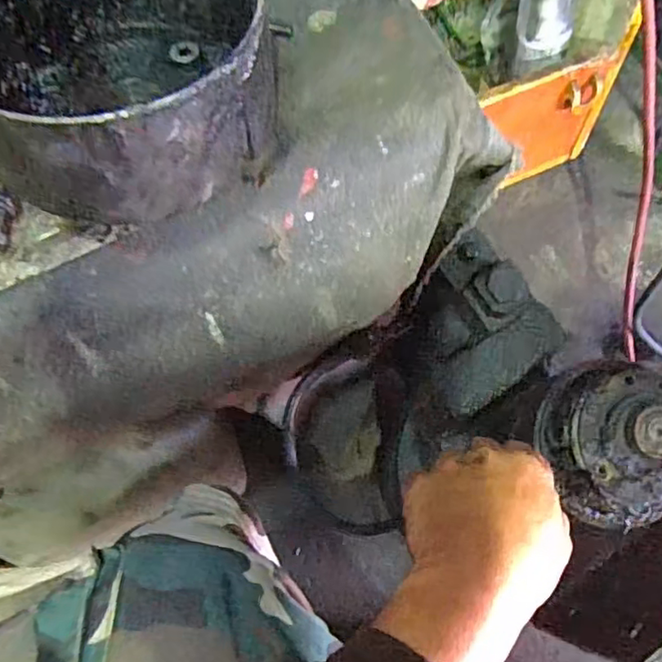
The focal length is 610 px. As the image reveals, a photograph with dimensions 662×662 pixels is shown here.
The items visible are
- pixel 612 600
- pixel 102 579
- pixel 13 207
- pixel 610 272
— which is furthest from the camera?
pixel 610 272

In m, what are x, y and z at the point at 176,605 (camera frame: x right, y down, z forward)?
(-0.076, 0.138, 0.287)

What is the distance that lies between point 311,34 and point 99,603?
0.938ft

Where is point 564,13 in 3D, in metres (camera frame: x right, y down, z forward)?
(0.275, -0.353, 0.782)

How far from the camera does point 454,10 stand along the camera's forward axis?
3.077 feet

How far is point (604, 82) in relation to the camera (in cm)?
80.6

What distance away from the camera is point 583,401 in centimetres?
35.8

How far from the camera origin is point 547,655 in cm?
63.5

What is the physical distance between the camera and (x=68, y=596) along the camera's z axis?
0.999ft

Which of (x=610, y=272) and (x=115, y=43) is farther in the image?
(x=610, y=272)

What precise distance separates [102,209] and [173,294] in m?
0.05

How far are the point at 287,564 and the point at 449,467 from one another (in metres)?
0.43

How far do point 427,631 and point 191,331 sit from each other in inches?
6.95

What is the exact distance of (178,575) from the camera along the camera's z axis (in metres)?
0.30

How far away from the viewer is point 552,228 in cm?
89.7

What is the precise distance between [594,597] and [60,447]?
0.42 metres

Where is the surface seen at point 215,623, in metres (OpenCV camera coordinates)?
(-0.058, 0.149, 0.287)

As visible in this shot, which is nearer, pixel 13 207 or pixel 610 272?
pixel 13 207

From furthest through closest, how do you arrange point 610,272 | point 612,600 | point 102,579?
point 610,272
point 612,600
point 102,579

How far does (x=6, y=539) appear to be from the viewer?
452mm

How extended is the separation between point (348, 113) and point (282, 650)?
0.26 metres

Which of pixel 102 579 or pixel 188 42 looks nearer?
pixel 188 42

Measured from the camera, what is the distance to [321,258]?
0.946 feet
